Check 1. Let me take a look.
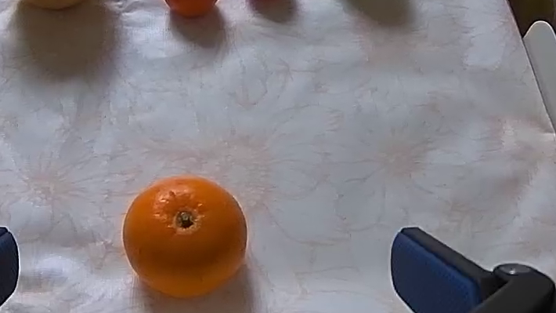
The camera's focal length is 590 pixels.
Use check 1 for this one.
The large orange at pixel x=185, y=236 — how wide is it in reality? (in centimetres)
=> To grasp the large orange at pixel x=185, y=236, the gripper must open about 5.7 cm.
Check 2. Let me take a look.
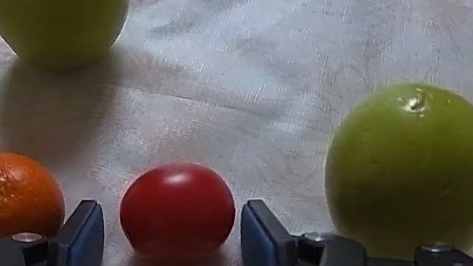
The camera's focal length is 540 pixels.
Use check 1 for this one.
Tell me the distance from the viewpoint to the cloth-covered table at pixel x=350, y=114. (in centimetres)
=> In camera coordinates, the cloth-covered table at pixel x=350, y=114 has a depth of 33.8 cm.
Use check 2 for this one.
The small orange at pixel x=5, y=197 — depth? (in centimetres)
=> The small orange at pixel x=5, y=197 appears at a camera distance of 14.6 cm.
